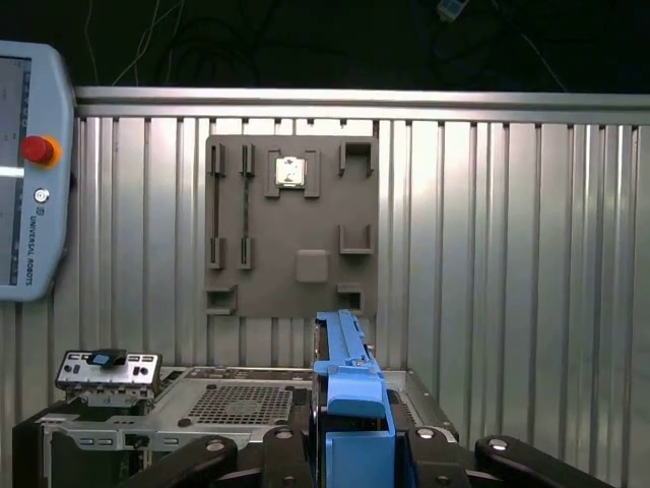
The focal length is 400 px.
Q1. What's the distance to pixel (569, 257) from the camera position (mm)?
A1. 486 mm.

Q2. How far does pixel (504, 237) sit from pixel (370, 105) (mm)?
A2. 229 mm.

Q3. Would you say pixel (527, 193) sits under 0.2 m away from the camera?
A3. No.

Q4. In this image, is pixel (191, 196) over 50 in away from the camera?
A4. No.

